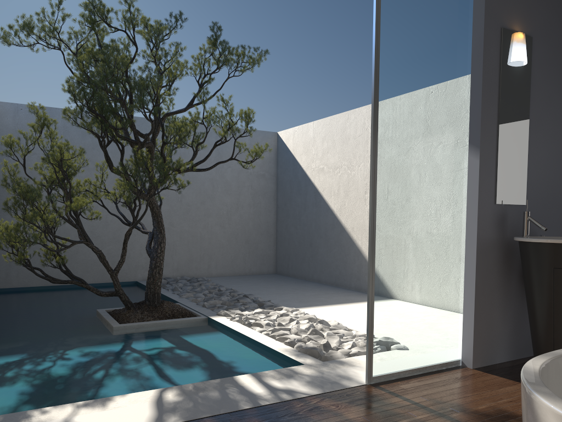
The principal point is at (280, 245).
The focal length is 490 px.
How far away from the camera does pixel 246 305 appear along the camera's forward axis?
5.93m

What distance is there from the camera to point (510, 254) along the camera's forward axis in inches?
146

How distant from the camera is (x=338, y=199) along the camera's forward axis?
7738 mm

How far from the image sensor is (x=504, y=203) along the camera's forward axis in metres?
3.62

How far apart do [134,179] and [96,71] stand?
3.84 feet

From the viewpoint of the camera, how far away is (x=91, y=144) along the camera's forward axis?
306 inches

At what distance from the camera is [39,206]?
419 cm

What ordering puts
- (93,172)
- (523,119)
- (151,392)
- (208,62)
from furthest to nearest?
1. (93,172)
2. (208,62)
3. (523,119)
4. (151,392)

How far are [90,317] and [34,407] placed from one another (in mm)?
2696

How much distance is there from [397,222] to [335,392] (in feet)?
3.89

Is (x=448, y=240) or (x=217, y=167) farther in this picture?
(x=217, y=167)

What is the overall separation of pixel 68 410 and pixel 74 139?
233 inches

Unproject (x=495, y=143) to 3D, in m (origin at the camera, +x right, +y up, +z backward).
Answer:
(1.57, 0.75, -3.55)

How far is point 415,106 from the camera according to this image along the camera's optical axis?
10.8 ft

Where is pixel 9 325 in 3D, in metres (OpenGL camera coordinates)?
(-2.84, -0.82, -5.06)

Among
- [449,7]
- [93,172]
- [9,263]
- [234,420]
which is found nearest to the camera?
[234,420]

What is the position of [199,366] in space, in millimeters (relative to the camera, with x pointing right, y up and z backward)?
(-625, -922, -3720)

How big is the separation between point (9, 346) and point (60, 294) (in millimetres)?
2974

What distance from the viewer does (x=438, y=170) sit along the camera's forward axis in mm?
3440

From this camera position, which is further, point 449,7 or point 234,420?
point 449,7

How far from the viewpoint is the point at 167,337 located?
15.1 ft

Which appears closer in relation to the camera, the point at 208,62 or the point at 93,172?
the point at 208,62

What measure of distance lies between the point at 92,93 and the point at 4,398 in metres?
2.57
